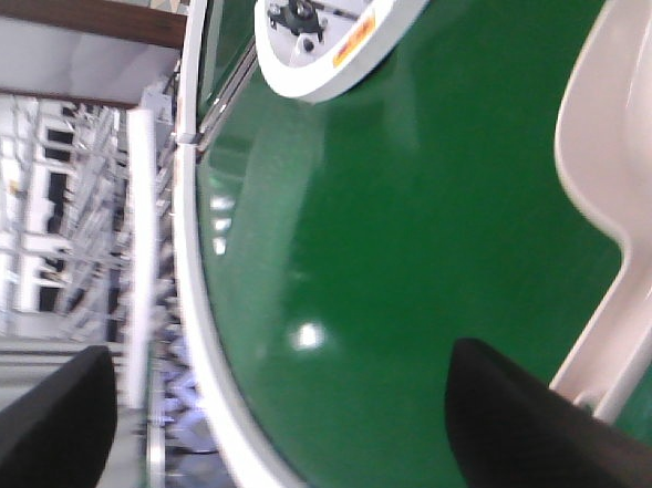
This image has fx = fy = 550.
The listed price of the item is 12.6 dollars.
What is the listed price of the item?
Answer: The listed price of the item is 12.6 dollars.
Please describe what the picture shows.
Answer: Two gripper fingers are seen above a smooth surface with a pale, handled object at the right, a rounded container at the top, and a blurred metal framework at the left.
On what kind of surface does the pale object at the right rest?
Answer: A glossy green surface
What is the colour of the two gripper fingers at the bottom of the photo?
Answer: Black
Is 6 in more than the distance from the fingertips to the spot at (619, 364)? (Y/N)
Answer: N
